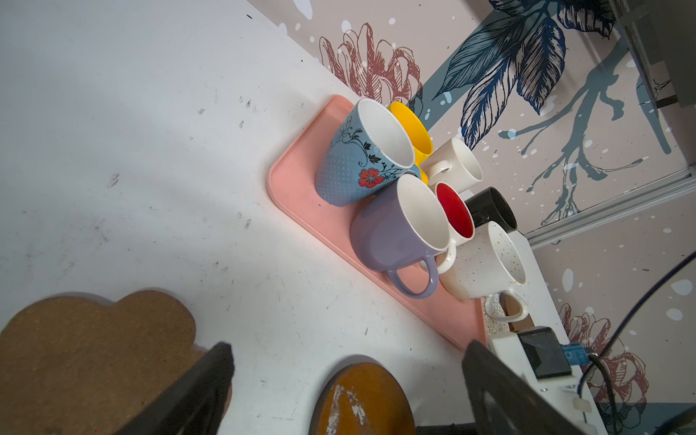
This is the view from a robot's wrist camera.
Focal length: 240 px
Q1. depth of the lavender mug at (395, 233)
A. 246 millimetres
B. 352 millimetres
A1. A. 246 millimetres

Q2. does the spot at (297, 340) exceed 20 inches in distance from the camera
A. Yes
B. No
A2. B. No

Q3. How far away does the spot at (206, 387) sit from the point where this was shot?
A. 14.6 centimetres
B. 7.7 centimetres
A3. B. 7.7 centimetres

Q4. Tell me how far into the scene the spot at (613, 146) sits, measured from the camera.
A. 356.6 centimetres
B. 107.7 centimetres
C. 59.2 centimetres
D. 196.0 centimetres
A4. C. 59.2 centimetres

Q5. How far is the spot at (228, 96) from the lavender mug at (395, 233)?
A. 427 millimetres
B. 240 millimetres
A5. B. 240 millimetres

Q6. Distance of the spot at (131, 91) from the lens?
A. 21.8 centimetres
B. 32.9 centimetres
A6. A. 21.8 centimetres

